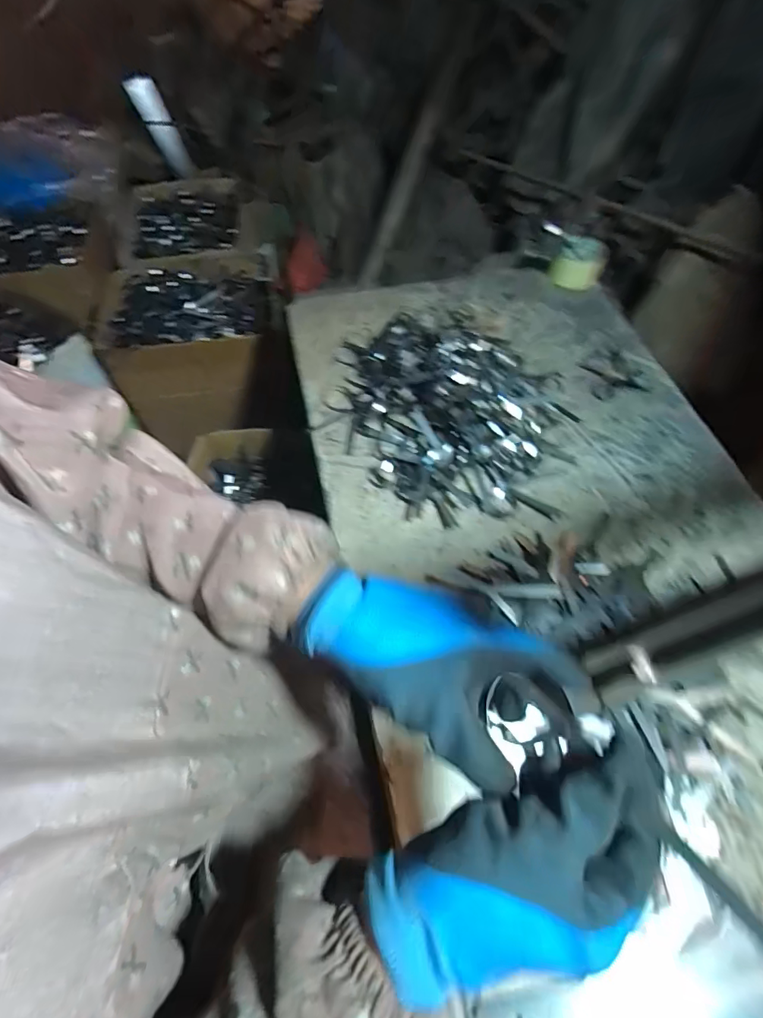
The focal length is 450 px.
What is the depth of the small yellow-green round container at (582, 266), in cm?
81.4
